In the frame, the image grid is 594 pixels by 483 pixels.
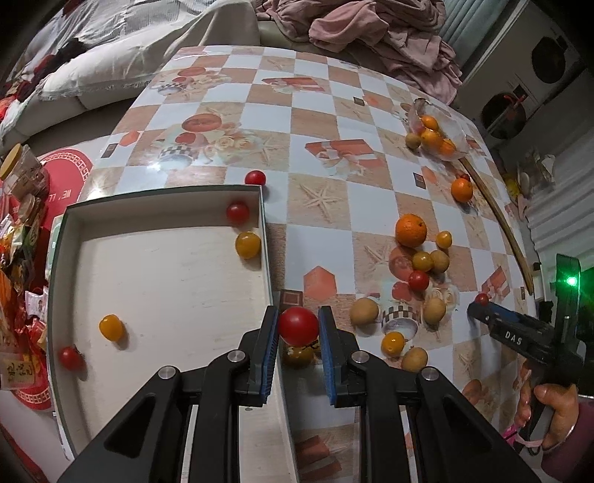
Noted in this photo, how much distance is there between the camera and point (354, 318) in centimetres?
18.4

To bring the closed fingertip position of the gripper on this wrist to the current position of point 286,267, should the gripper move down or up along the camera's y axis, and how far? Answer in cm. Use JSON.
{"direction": "up", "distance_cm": 2.3}

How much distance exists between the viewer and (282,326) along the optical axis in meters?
0.11

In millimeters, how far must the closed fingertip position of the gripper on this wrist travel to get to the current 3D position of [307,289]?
68

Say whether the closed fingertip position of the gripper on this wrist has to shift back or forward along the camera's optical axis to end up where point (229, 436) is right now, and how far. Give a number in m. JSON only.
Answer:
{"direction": "back", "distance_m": 0.089}

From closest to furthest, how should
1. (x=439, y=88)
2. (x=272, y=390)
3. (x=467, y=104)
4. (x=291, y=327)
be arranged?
(x=291, y=327)
(x=272, y=390)
(x=439, y=88)
(x=467, y=104)

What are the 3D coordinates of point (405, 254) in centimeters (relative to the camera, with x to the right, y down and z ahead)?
(11.6, 0.1, 23.2)

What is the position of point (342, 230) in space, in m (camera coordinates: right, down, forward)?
(0.043, -0.023, 0.224)

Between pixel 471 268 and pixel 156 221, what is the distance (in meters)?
0.38

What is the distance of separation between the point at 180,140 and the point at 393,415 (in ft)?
0.99

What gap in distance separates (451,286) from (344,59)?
86.0 centimetres

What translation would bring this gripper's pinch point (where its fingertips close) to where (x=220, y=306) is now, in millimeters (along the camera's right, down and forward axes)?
(-63, 8, 43)

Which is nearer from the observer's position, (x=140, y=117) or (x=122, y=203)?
(x=122, y=203)

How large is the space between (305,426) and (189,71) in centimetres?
52.7

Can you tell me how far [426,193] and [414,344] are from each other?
202 millimetres

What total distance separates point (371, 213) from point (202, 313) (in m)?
0.19

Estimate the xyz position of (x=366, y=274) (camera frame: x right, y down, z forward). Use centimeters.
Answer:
(6.5, 2.0, 21.4)

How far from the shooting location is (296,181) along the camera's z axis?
0.763 ft

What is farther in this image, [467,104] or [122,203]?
[467,104]

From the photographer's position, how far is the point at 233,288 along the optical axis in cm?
18.1

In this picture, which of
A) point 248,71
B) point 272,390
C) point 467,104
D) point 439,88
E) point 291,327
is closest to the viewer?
point 291,327

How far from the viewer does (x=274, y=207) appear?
218mm

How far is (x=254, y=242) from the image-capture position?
181mm

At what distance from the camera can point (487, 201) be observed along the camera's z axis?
318 mm

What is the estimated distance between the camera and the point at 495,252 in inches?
11.01

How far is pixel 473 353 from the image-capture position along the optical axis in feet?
0.69

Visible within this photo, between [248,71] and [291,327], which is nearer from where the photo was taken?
[291,327]
